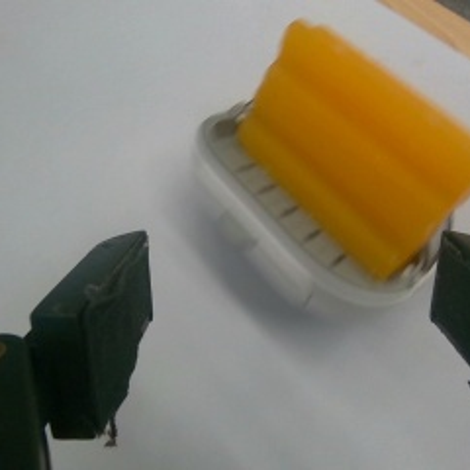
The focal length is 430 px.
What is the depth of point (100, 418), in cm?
6.9
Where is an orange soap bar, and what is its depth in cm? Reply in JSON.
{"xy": [376, 161], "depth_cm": 18.4}
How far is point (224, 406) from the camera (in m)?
0.20
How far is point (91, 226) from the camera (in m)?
0.25
